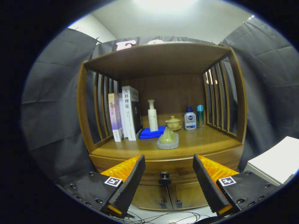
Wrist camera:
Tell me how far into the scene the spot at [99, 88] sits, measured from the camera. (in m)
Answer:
About 0.441 metres
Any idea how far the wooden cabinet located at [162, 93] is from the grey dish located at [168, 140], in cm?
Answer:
About 35.8 centimetres
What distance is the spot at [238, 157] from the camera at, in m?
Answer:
About 0.198 metres
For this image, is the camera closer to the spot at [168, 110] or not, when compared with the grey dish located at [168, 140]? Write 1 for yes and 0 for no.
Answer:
0
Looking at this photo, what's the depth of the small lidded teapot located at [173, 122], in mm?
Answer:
About 493 millimetres
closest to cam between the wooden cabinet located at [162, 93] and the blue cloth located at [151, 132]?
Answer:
The blue cloth
